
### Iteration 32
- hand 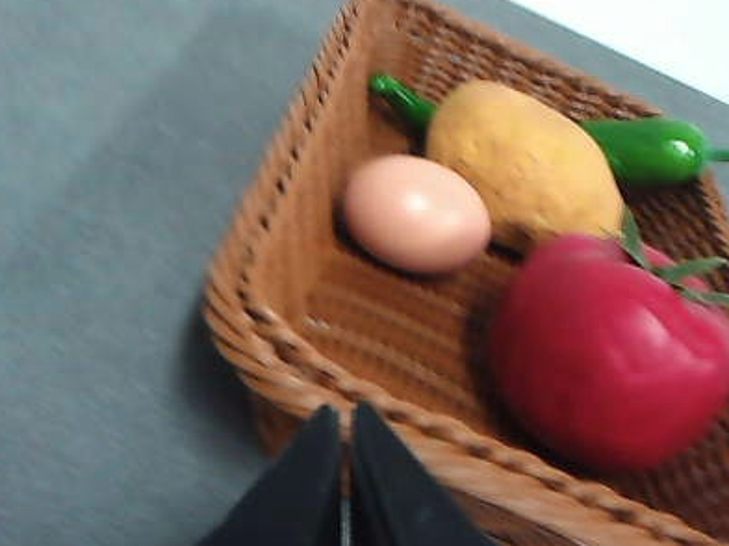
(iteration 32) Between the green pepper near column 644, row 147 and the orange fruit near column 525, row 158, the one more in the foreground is the orange fruit.
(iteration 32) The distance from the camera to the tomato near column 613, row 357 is 250 mm.

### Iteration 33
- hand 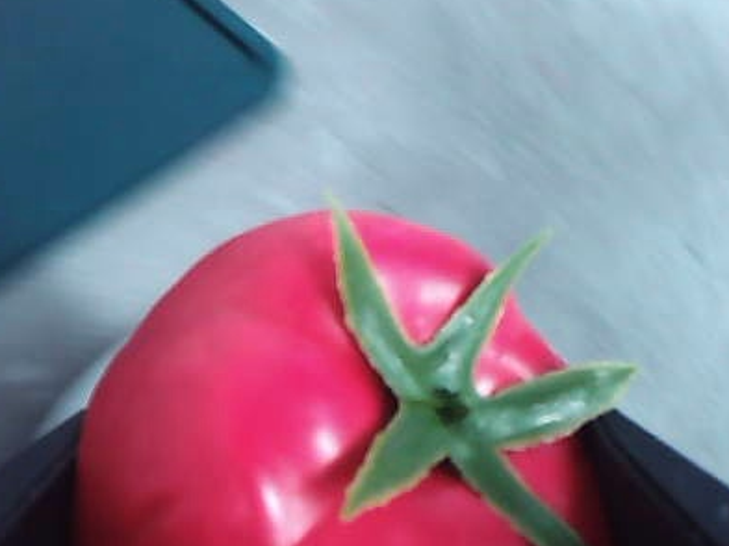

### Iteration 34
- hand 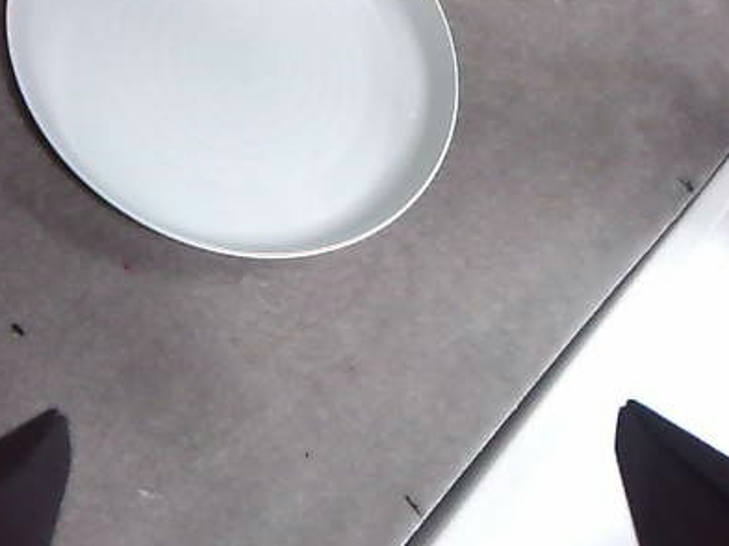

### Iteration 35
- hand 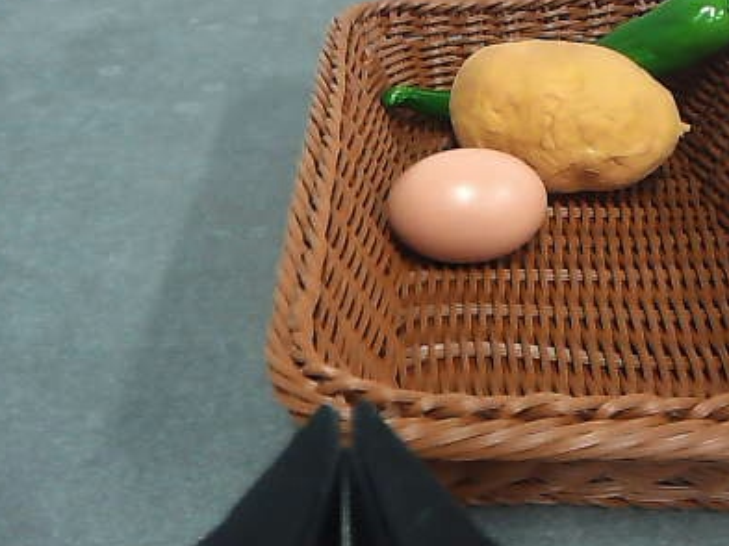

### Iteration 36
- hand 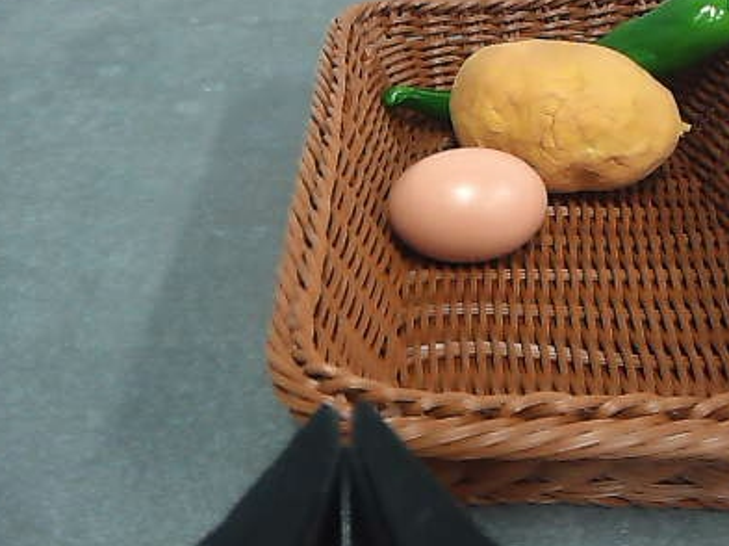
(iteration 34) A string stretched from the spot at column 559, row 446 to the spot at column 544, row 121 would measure 154 mm.
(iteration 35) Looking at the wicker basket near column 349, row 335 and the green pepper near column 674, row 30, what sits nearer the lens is the wicker basket.
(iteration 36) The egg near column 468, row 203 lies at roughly 303 mm from the camera.
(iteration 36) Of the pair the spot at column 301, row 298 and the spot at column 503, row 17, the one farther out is the spot at column 503, row 17.
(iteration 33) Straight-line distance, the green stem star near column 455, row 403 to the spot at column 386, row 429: 10 mm.
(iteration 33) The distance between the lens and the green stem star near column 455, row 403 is 100 mm.
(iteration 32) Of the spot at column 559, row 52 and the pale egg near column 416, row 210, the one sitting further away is the spot at column 559, row 52.
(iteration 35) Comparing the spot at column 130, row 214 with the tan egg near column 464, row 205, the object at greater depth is the spot at column 130, row 214.
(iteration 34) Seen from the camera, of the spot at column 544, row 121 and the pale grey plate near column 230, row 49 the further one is the spot at column 544, row 121.
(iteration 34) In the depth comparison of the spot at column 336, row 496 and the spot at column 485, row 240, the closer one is the spot at column 336, row 496.
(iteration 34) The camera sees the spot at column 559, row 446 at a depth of 363 mm.
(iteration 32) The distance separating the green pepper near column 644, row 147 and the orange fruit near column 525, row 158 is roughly 86 mm.
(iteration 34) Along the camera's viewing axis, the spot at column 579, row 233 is 398 mm out.
